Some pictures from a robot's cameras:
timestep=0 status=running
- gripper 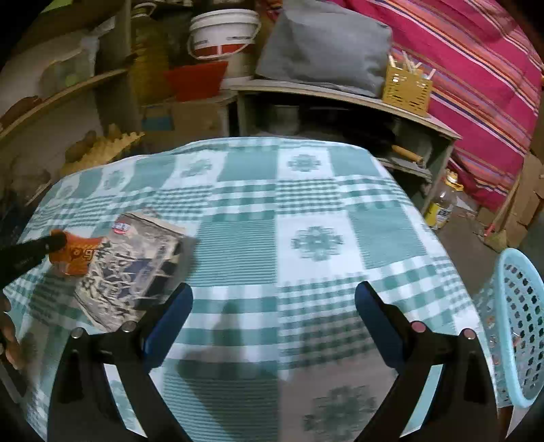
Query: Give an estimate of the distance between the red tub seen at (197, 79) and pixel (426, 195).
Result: approximately 91.0 centimetres
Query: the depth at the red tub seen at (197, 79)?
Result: approximately 53.3 centimetres
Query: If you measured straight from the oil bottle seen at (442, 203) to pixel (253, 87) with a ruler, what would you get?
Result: approximately 96.6 centimetres
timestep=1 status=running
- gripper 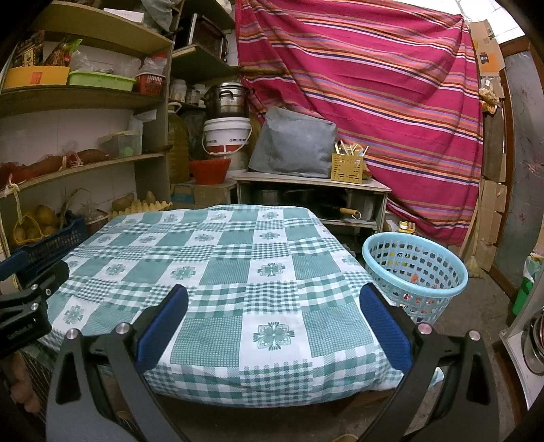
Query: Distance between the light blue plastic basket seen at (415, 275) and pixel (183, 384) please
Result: approximately 55.7 centimetres
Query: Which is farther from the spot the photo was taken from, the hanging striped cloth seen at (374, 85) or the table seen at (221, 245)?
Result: the hanging striped cloth
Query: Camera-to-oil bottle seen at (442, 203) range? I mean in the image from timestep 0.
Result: approximately 77.0 centimetres
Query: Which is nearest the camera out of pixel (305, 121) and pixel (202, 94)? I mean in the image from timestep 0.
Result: pixel (202, 94)
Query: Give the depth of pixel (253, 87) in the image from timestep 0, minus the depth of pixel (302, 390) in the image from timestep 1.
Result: 36.5 centimetres
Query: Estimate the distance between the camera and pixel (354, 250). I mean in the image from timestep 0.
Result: approximately 18.8 centimetres
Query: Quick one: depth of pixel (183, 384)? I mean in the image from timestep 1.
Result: approximately 17.0 centimetres
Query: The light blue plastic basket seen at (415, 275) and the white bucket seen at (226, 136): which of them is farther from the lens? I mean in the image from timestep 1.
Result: the white bucket
